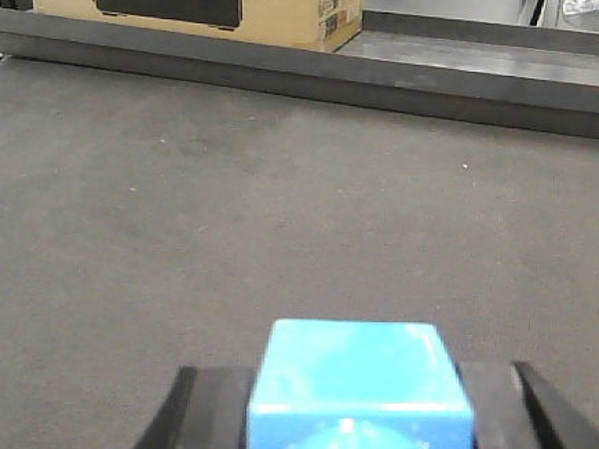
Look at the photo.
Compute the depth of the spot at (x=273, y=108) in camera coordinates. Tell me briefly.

About 39.6 inches from the camera.

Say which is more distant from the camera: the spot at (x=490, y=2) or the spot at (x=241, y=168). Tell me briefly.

It's the spot at (x=490, y=2).

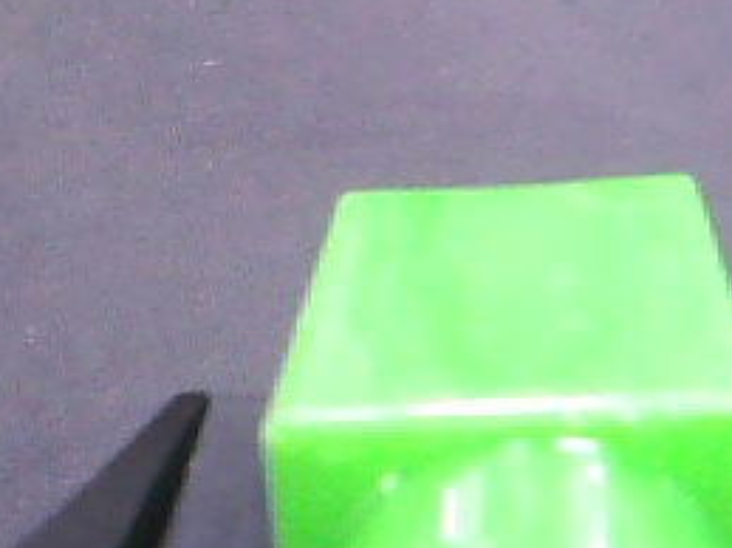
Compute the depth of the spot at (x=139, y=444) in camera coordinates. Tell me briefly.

About 4.4 inches from the camera.

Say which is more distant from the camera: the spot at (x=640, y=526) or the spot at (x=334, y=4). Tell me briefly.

It's the spot at (x=334, y=4).

